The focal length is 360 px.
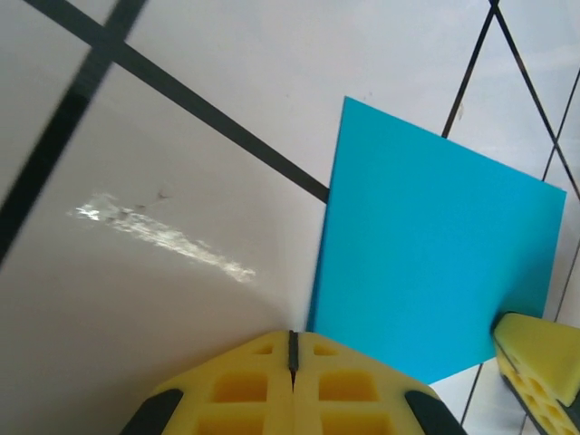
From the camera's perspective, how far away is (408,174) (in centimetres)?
11.6

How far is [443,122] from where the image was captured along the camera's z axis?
0.410ft

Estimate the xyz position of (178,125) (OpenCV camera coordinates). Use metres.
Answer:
(-0.021, -0.018, 0.069)

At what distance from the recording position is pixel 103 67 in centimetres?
6.0

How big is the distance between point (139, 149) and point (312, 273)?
5.4cm

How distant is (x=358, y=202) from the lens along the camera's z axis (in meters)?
0.103

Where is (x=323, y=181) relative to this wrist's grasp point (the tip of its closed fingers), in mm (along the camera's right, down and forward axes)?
(8, -44, 1)

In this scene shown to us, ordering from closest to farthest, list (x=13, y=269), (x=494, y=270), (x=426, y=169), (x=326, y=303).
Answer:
(x=13, y=269)
(x=326, y=303)
(x=426, y=169)
(x=494, y=270)

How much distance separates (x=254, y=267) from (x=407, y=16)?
0.282 ft

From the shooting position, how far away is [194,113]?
7.1cm

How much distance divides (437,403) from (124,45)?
0.267ft

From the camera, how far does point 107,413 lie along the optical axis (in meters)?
0.069

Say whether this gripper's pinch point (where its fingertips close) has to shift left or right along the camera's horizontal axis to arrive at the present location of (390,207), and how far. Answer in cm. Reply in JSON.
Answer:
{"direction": "right", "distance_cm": 3.0}

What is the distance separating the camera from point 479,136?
142mm

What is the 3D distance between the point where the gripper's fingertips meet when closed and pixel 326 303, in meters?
0.016

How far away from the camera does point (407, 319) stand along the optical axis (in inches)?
5.02

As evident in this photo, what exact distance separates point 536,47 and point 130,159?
0.184 meters

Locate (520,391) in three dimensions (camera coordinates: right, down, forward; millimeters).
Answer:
(121, 89, 184)

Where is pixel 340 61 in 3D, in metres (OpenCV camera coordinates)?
(0.013, -0.041, 0.092)

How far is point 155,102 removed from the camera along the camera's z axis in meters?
0.066

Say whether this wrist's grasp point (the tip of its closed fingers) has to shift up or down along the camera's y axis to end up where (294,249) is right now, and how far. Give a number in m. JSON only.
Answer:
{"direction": "up", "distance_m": 0.027}

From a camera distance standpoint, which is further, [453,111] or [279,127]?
[453,111]

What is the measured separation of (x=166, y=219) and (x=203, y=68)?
3.1 centimetres

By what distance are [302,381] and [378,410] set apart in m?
0.015

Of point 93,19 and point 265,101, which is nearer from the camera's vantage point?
point 93,19

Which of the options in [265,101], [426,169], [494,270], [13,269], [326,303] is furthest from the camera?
[494,270]
